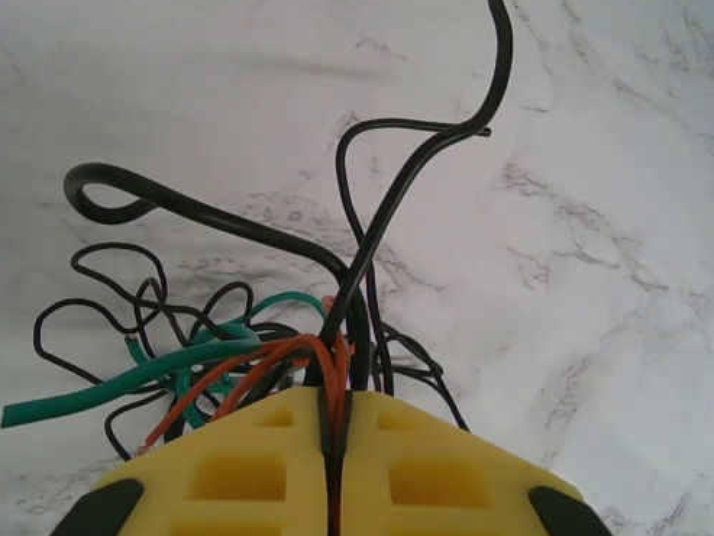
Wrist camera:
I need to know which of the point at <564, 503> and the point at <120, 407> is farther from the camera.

The point at <120, 407> is the more distant one.

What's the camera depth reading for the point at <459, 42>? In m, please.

Approximately 0.255m.

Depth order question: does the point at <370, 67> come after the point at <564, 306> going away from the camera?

Nope.

